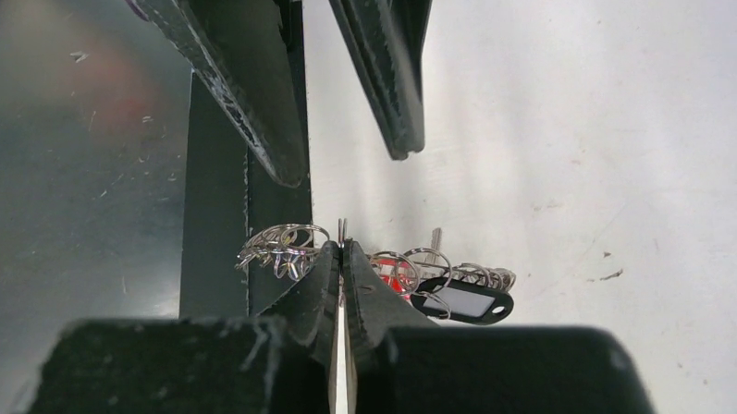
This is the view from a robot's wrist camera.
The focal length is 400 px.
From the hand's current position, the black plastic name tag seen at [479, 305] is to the right.
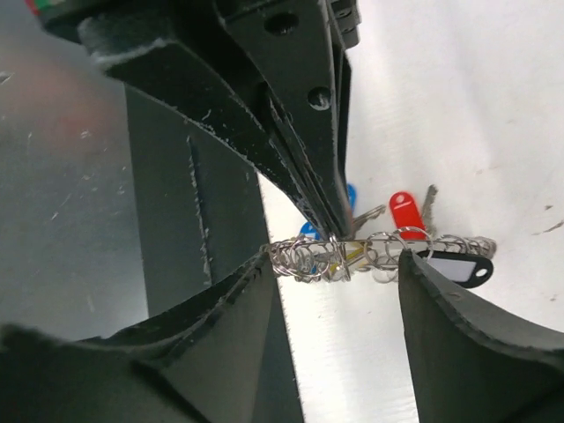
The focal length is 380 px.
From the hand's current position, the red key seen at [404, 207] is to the right.
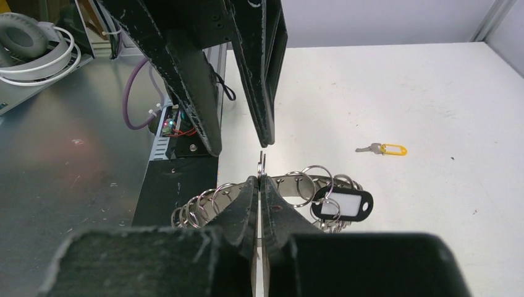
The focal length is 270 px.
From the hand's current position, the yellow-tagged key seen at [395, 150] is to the right.
